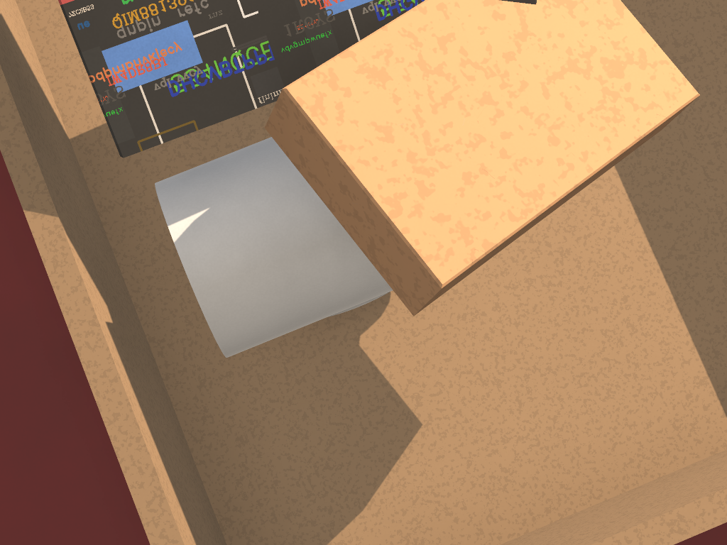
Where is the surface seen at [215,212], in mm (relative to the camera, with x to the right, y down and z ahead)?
(-53, -21, 467)

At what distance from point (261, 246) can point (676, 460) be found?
0.21 m

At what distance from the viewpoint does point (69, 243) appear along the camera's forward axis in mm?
451

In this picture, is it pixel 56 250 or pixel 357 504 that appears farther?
pixel 357 504

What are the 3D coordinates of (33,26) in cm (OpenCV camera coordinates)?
(-14.6, -10.9, 58.2)

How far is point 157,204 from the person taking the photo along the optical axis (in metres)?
0.57

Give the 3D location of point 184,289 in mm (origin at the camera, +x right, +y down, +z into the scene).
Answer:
(-77, 7, 566)

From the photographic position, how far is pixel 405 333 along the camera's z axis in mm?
564

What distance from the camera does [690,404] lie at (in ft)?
1.84

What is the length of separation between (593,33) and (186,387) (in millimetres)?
227

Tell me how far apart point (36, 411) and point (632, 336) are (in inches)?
10.12

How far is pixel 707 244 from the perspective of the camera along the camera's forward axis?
1.870ft

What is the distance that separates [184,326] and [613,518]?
7.82 inches

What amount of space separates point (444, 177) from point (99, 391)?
0.447 ft

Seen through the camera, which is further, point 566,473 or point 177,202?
point 566,473

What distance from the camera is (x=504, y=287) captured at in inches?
22.32

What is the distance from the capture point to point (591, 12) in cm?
46.6

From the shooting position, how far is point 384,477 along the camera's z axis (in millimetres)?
555

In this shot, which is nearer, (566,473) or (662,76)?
(662,76)

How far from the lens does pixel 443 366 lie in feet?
1.84

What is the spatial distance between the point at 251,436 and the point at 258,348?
0.04 m
